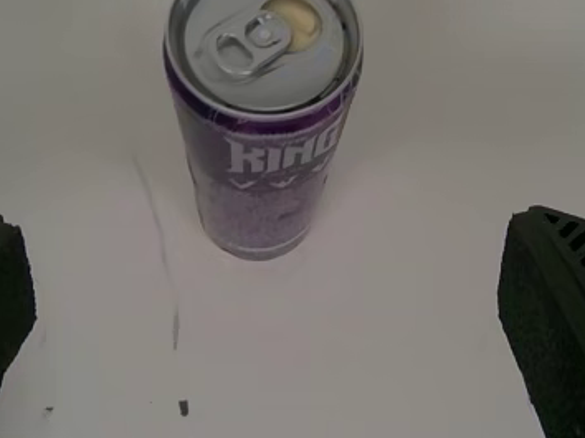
For my depth test, please say which of the spot at column 537, row 291 and the spot at column 321, row 433 is the farther object.
The spot at column 321, row 433 sits farther back.

Estimate, in the real 3D scene, the distance from the spot at column 159, row 276 to the spot at column 321, row 433. Round it.
approx 10 cm

is the camera less than 70 cm away from the spot at column 445, row 75
Yes.

